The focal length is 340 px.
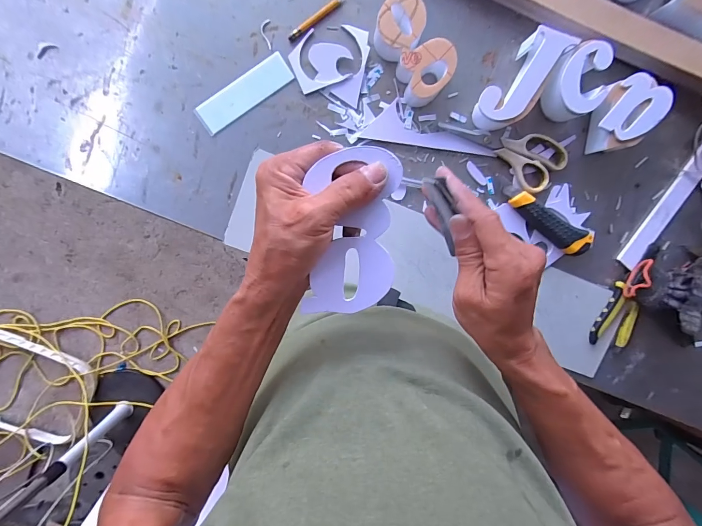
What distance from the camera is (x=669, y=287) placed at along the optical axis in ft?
1.670

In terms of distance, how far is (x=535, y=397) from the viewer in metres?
0.290

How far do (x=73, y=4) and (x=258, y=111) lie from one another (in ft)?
0.843

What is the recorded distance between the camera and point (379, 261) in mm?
267

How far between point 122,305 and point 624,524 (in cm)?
140.9

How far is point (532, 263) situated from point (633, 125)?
369mm

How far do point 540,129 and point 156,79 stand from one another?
53.6 centimetres

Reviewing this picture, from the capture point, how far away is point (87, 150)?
0.454 meters

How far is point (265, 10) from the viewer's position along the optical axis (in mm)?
447

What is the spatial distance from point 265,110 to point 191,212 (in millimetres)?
170

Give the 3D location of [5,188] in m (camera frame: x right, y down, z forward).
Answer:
(-1.164, -0.251, 1.159)

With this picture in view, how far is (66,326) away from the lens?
47.91 inches

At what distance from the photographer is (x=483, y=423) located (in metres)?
0.280

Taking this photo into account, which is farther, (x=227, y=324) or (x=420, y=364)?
(x=420, y=364)

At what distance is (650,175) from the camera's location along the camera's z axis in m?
0.512

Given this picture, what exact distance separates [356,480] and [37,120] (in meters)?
0.569

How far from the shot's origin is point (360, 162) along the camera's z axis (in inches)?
9.77

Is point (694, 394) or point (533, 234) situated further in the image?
point (694, 394)

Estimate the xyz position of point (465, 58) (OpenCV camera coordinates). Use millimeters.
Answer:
(161, -286, 482)

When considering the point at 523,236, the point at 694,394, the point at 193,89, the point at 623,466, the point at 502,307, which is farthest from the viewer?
the point at 694,394

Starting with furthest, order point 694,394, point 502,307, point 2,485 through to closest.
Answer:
point 2,485 → point 694,394 → point 502,307

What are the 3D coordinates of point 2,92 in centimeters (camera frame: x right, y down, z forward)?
(-44.1, -21.6, 43.7)

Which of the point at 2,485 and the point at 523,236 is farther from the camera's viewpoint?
the point at 2,485
